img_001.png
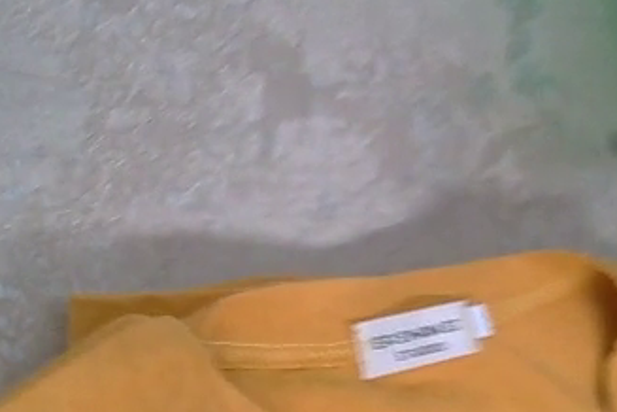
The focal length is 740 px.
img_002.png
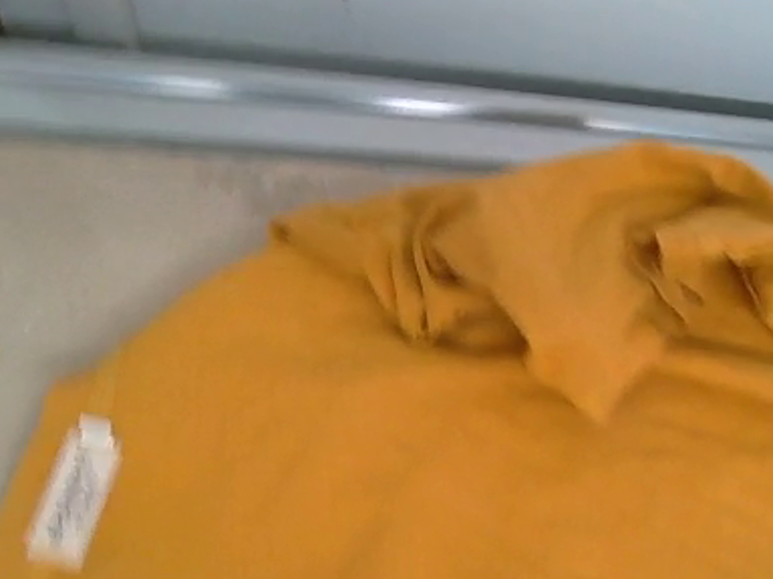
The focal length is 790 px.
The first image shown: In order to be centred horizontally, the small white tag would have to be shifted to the left.
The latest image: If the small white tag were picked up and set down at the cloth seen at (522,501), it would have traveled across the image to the right.
